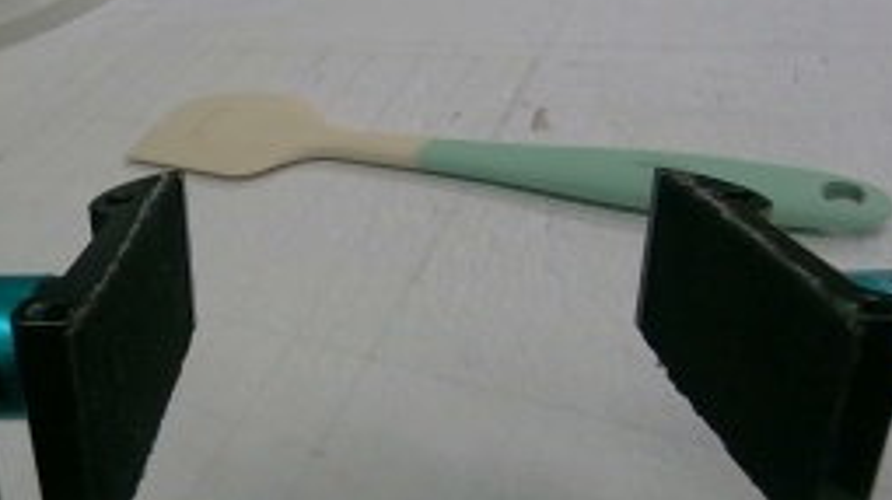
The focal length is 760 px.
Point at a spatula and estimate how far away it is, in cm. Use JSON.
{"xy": [232, 134], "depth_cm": 24.9}
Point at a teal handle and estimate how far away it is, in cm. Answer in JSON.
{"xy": [603, 176], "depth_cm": 17.9}
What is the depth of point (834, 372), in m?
0.066
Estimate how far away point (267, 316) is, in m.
0.181
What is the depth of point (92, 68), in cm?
32.6
